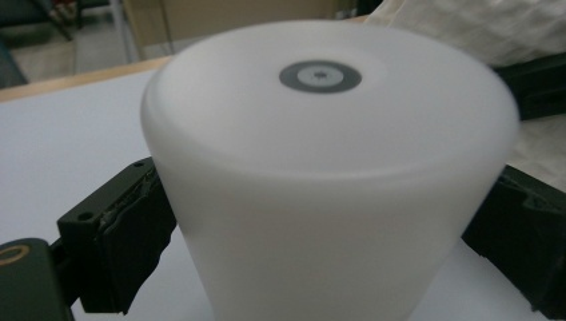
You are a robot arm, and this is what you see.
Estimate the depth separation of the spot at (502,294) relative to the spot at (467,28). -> 3cm.
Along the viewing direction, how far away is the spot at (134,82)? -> 34cm.
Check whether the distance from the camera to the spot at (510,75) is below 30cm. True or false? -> True.
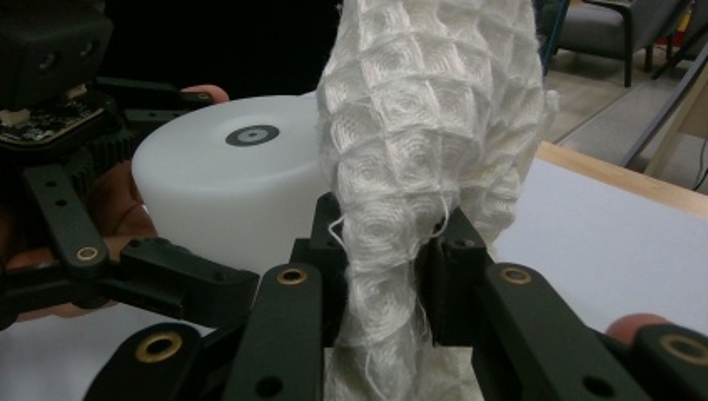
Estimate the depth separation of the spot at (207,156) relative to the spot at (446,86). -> 5cm.
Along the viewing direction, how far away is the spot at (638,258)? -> 29cm.
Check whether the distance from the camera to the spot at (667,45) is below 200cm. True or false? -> False.
